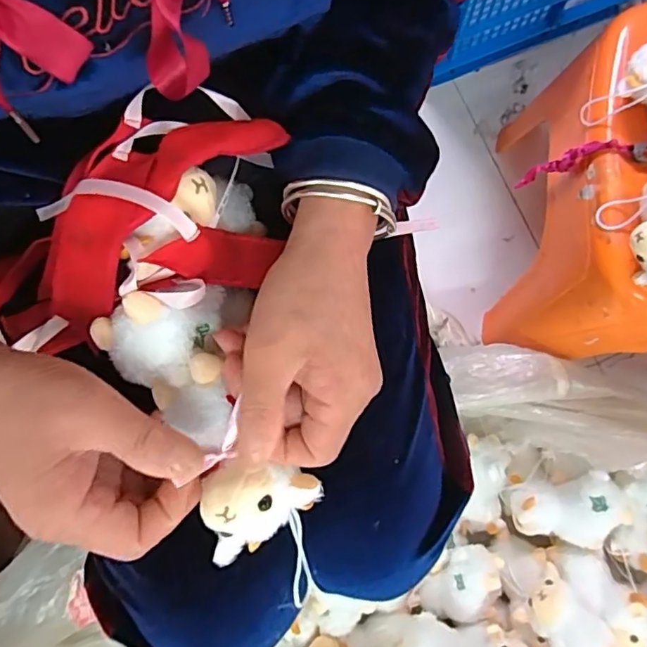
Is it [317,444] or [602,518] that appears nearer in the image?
[317,444]

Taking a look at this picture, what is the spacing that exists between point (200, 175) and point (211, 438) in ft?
0.472

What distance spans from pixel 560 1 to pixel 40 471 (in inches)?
34.27

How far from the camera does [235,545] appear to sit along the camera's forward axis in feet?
1.055

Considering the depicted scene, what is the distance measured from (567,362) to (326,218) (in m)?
0.461

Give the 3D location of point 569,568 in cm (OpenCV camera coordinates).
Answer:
(28.8, 27.5, 66.5)

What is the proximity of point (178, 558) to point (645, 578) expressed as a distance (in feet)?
1.898

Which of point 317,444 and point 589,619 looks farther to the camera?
point 589,619

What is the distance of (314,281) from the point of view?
0.279 meters

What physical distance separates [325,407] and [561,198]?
1.342 ft

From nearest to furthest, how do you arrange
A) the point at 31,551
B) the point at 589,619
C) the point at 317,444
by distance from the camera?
the point at 317,444 → the point at 31,551 → the point at 589,619

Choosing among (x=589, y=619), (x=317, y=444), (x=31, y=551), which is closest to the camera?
(x=317, y=444)

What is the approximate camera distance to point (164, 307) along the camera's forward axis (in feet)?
1.016

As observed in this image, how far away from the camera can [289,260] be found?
0.945ft

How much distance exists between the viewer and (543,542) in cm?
71.3

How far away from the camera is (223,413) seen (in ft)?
1.011

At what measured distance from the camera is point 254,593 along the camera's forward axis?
0.335m

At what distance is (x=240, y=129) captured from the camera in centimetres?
30.6

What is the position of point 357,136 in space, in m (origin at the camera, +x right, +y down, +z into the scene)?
(0.020, -0.106, 0.292)

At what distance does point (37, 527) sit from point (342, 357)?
0.155m

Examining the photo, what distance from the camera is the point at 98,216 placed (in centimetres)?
29.3

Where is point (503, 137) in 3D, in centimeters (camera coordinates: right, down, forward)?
(28.5, -29.7, 81.2)
